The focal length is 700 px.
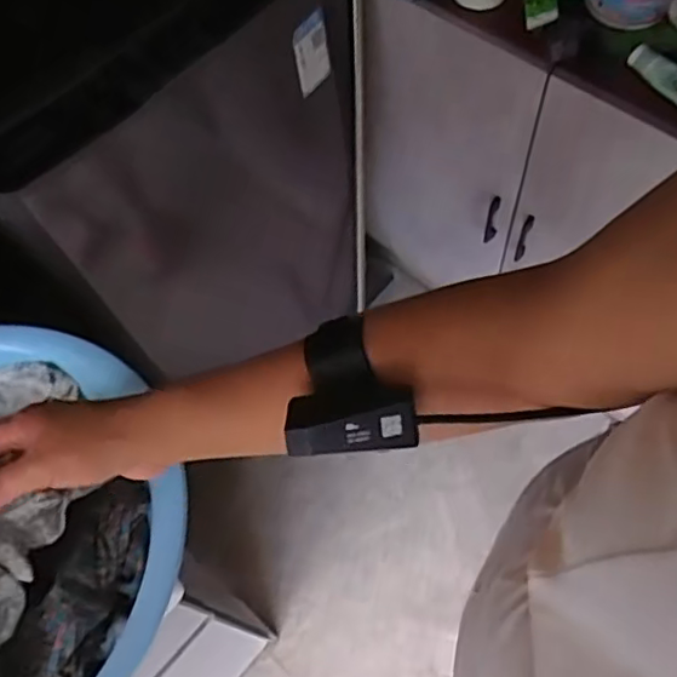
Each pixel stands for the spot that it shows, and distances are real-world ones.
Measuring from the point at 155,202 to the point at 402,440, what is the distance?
3.861 feet

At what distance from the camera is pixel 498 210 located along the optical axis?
3.782 ft

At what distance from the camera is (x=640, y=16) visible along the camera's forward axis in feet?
2.842

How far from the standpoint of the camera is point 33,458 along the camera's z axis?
433 mm

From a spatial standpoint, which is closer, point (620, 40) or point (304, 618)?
point (620, 40)

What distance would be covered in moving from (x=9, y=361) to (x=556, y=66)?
0.694 metres

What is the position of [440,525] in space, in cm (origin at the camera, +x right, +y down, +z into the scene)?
(18.8, 33.7, 132.8)

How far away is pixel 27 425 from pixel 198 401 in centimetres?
11.2

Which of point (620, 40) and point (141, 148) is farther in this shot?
point (141, 148)

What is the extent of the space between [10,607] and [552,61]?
32.16 inches

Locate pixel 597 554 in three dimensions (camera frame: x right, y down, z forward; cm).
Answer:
(10.6, 8.7, 29.5)

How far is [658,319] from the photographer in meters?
0.283

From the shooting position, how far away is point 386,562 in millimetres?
1333

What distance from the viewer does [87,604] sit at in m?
0.530

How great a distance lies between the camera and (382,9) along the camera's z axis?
0.922m

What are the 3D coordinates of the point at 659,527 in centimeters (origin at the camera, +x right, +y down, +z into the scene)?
(12.2, 7.0, 27.2)

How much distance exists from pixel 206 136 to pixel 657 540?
124.6 cm

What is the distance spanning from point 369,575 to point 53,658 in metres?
0.874

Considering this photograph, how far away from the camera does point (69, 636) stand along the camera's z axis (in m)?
0.524

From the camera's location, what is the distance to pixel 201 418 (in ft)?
1.429
